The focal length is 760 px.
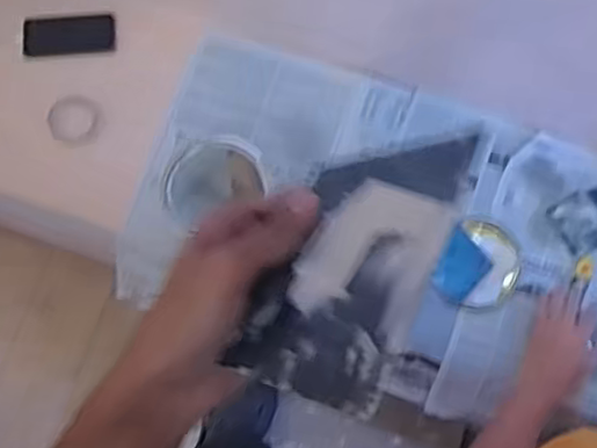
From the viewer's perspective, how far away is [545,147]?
131.6 centimetres

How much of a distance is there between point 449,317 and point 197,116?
1.842 feet

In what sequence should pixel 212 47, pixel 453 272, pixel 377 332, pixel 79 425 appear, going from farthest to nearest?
pixel 212 47, pixel 453 272, pixel 79 425, pixel 377 332

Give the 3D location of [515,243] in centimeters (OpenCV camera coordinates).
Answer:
(37.2, 3.3, 130.4)

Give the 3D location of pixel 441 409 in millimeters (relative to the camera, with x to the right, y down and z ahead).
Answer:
(241, 312, 1291)

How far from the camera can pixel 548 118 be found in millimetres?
1313

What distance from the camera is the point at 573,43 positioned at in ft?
4.195

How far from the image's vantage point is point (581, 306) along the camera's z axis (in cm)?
122.7

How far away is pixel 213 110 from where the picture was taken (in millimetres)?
1373

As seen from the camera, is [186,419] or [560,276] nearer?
[186,419]

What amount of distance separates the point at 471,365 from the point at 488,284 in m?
0.138

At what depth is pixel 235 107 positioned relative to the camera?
137.2 centimetres

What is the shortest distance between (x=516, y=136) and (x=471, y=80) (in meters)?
0.125

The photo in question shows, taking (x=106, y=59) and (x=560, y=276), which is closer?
(x=560, y=276)

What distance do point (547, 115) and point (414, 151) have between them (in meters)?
1.019

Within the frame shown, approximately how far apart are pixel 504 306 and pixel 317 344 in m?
1.006

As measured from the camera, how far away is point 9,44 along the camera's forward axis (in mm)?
1409

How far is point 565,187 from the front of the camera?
1.304m

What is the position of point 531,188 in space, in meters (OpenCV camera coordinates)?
(0.403, -0.061, 1.313)

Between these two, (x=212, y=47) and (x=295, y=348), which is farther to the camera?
(x=212, y=47)

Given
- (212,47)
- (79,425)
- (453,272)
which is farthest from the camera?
(212,47)

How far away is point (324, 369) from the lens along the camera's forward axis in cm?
31.6

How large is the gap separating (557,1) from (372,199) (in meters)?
1.058
